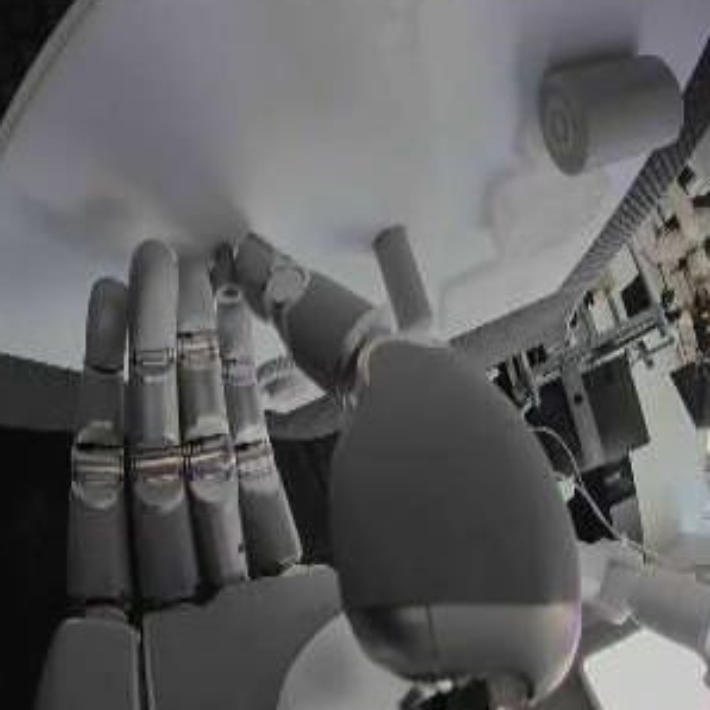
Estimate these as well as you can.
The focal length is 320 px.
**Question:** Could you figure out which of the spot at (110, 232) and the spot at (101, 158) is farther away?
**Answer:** the spot at (110, 232)

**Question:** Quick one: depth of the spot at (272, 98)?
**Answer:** ~3.0 in

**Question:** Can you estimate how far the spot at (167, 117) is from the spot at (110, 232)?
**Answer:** ~1.6 in

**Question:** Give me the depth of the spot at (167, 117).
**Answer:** ~2.6 in

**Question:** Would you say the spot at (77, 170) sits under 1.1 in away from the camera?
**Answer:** nope

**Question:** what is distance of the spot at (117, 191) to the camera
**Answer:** ~2.9 in

